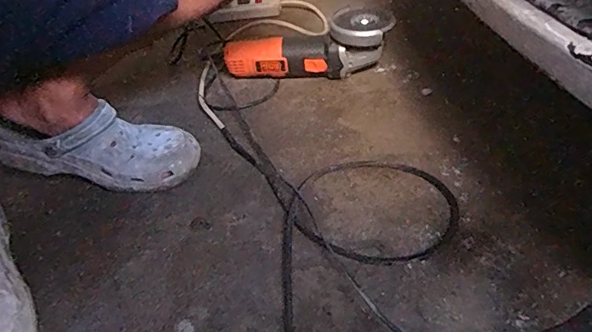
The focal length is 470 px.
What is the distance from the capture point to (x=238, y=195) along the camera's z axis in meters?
0.612

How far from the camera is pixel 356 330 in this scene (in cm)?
45.4

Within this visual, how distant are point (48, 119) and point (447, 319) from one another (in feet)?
1.719

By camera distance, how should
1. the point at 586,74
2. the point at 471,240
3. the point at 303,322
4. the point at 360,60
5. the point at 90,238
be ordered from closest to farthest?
the point at 586,74, the point at 303,322, the point at 471,240, the point at 90,238, the point at 360,60

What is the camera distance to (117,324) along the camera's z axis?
0.491 m

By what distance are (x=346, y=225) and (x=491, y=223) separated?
16.8 centimetres

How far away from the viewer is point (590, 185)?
1.832ft

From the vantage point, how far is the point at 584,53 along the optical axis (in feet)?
0.980

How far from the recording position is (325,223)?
55.6cm

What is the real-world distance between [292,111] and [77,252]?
37.1 cm

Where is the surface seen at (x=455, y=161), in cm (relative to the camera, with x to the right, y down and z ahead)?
(21.3, -0.6, 61.9)

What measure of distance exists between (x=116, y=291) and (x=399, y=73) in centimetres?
55.5

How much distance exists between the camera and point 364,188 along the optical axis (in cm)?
59.7

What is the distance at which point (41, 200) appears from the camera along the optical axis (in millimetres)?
626

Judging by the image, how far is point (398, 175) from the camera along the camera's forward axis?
60.6 cm

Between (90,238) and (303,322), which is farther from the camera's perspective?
(90,238)

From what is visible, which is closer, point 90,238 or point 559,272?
point 559,272

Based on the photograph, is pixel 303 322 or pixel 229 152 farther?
pixel 229 152

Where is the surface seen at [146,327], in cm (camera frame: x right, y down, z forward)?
(-15.5, 16.7, 48.3)

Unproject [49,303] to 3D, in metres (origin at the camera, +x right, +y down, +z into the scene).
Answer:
(-0.277, 0.155, 0.526)

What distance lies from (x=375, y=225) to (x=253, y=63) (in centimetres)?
38.0

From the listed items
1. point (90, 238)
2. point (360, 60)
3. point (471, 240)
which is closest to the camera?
point (471, 240)

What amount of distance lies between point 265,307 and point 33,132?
0.385 meters
